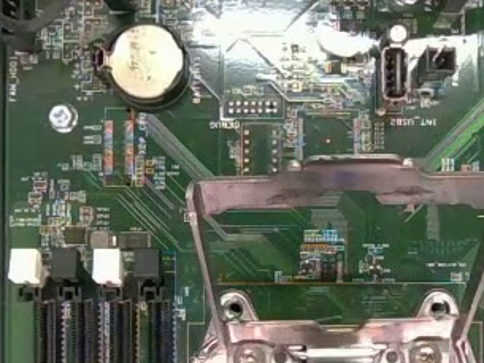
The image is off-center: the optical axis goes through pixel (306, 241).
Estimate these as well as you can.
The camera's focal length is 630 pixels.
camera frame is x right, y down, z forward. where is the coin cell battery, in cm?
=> (-4.2, -4.7, 16.8)
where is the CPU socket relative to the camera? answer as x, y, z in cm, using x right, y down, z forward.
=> (0.9, 3.0, 16.5)
